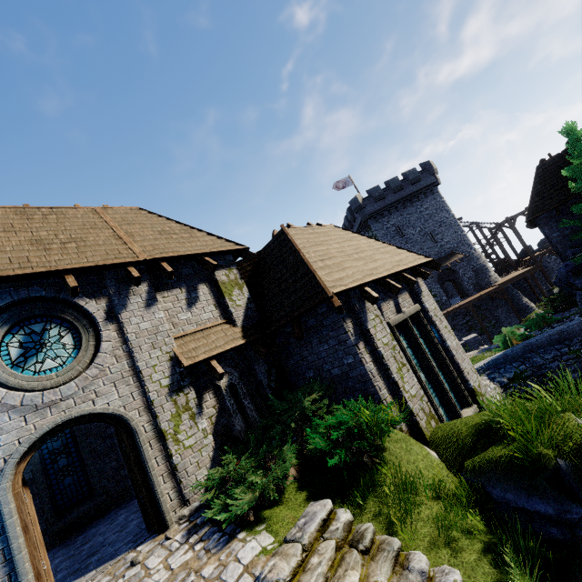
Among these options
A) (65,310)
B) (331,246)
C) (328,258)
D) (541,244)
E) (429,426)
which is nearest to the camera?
(65,310)

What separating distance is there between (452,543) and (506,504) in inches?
45.1

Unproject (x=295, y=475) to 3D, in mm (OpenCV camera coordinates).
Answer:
(82, 3703, 5852)

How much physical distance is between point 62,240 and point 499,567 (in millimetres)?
10705

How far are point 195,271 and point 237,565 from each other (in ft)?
23.1

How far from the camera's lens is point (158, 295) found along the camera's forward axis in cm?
805

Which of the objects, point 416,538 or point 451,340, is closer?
point 416,538

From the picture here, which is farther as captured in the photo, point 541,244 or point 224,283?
point 541,244

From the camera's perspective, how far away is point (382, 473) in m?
5.48

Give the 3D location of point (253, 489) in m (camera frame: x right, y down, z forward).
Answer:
(-0.70, 3.70, 5.42)

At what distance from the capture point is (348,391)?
783cm

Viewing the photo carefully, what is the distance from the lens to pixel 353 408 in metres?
6.64

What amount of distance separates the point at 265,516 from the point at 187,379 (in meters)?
3.57

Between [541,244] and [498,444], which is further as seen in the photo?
[541,244]

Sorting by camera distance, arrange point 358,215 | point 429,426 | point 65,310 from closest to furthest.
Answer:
point 65,310
point 429,426
point 358,215

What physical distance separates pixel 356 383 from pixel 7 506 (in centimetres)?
704

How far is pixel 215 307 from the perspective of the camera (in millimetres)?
8938

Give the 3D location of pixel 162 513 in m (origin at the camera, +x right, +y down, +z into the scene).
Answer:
(-2.64, 4.55, 5.96)

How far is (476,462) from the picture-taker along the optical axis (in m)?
5.37

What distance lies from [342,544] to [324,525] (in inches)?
15.0

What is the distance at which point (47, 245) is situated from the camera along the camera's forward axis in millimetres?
7094

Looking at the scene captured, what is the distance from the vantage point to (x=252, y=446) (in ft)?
20.8

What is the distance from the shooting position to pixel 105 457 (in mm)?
10141
